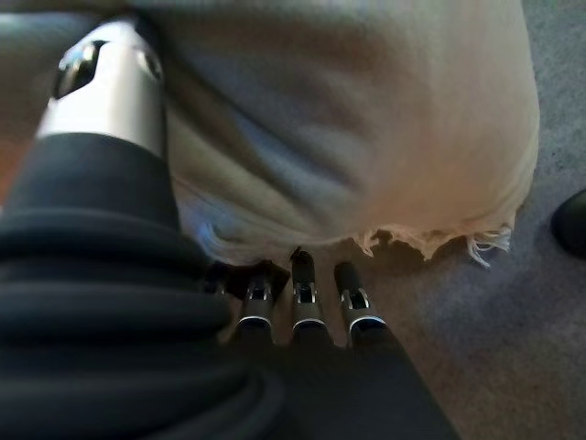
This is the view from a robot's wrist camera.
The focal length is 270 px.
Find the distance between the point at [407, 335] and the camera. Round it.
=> 33 centimetres
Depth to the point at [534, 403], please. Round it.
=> 26 centimetres
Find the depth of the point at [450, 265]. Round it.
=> 31 centimetres
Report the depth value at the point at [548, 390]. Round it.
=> 26 centimetres
